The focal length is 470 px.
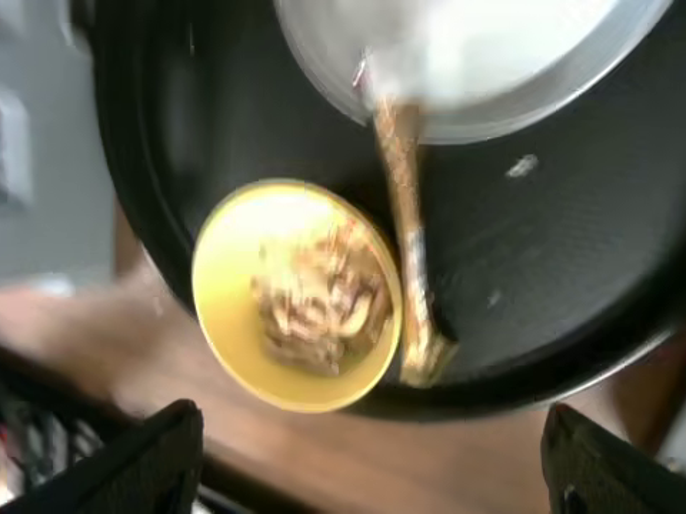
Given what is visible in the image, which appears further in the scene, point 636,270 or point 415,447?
point 415,447

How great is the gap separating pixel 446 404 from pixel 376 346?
5.7 cm

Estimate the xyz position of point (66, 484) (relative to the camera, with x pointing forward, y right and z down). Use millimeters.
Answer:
(63, -37, 30)

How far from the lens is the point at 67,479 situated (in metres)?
0.064

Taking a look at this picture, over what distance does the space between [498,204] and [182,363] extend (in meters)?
0.252

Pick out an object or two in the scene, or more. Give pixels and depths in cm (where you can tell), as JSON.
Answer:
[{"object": "gold wrapper", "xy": [408, 244]}, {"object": "yellow bowl", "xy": [232, 329], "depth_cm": 27.0}]

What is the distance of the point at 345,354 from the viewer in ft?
0.851

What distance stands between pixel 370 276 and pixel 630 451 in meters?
0.178

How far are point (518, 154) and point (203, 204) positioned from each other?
196 millimetres

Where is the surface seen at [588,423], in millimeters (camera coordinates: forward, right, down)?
(79, 43, 29)

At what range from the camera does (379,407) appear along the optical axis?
0.276 m

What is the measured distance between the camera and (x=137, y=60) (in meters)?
0.301

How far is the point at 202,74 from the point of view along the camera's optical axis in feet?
0.941

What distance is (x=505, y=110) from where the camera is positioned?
215mm

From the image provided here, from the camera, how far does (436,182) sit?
0.246 metres

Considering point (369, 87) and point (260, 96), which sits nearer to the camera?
point (369, 87)

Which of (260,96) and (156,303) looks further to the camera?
(156,303)

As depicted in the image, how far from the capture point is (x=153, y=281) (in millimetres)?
343
